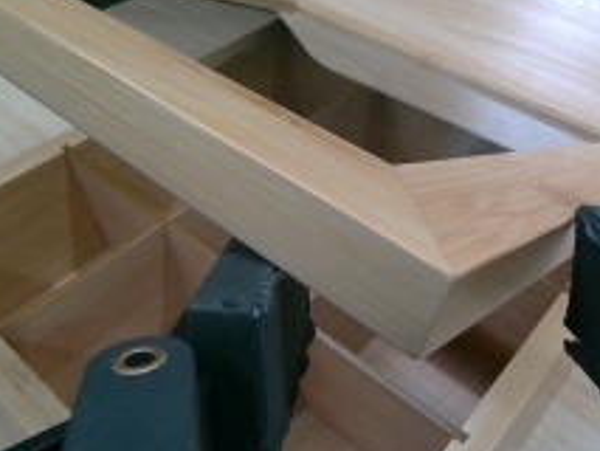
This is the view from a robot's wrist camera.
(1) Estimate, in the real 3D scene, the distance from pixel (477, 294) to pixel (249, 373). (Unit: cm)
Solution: ~3.0 cm
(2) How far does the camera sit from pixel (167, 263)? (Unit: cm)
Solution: ~26.1 cm
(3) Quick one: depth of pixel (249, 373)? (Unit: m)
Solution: ~0.070 m
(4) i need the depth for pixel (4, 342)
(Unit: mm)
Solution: ~217 mm
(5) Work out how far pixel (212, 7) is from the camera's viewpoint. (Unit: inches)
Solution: ~11.2 in
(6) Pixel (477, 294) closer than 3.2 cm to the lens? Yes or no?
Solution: no
